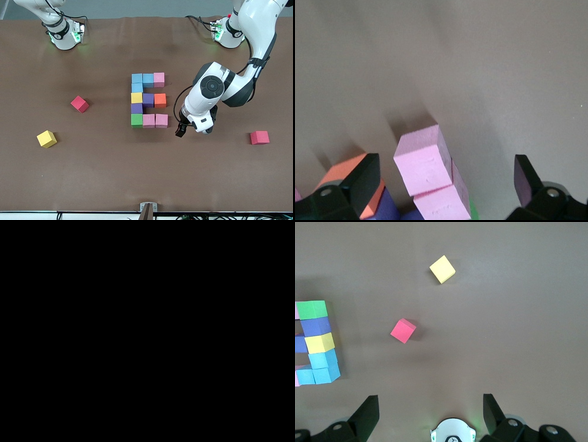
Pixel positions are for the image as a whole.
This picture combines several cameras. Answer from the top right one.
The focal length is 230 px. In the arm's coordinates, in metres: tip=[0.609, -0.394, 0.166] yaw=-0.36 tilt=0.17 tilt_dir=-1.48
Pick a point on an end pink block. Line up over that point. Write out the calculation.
End pink block: at (423, 160)
Where the gripper would land: (445, 95)
Offset right in the image ≈ -0.031 m
Offset up in the image ≈ -0.066 m
Image right, in the arm's axes = (cos(yaw), sin(yaw)) = (cos(-0.36), sin(-0.36)) = (0.936, -0.352)
Image up, in the arm's axes = (-sin(yaw), cos(yaw)) = (0.352, 0.936)
Move = offset right * image right + offset up * image up = -0.031 * (0.936, -0.352) + (-0.066) * (0.352, 0.936) = (-0.052, -0.051) m
New position = tip + move = (0.609, -0.394) + (-0.052, -0.051) = (0.557, -0.445) m
Length of the move = sqrt((-0.052)^2 + (-0.051)^2) = 0.073 m
Lined up already (within 0.02 m)? 0.073 >= 0.02, so no
